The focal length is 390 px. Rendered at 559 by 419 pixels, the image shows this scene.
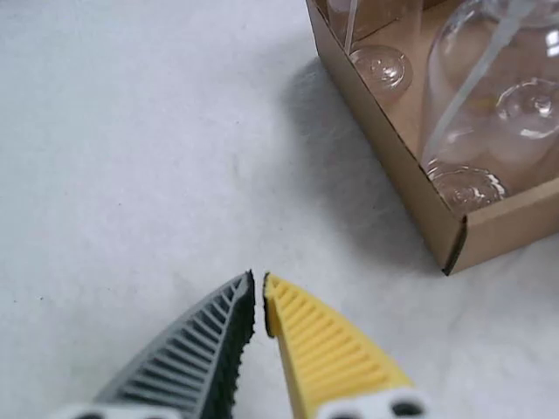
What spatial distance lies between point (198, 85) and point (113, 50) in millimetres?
85

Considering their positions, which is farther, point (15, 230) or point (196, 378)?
point (15, 230)

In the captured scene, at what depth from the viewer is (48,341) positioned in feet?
0.652

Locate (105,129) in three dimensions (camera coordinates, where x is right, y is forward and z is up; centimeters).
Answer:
(-11.4, 25.4, 5.2)

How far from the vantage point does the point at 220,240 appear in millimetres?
203

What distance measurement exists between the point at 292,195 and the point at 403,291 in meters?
0.072

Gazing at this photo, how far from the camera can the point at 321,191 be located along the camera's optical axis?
20.5 centimetres

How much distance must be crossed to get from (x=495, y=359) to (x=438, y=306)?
0.093ft

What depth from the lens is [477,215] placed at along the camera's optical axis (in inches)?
4.97

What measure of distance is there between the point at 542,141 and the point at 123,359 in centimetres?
22.2

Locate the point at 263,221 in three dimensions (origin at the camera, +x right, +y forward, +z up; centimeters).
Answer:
(-0.9, 20.3, -0.6)

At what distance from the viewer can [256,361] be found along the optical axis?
0.575ft

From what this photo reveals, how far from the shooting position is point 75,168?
245 millimetres

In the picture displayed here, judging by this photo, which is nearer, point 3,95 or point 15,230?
point 15,230

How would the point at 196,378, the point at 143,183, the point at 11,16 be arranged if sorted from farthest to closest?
the point at 11,16
the point at 143,183
the point at 196,378

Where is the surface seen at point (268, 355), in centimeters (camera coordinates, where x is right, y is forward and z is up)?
(-0.6, 17.5, -6.5)

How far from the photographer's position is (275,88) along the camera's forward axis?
23.9 cm

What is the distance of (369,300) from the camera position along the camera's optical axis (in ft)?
0.578

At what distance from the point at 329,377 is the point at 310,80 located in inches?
7.48

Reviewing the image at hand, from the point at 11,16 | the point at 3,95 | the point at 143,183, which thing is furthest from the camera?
the point at 11,16

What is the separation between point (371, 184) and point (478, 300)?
72mm

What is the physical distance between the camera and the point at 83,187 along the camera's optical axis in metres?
0.237
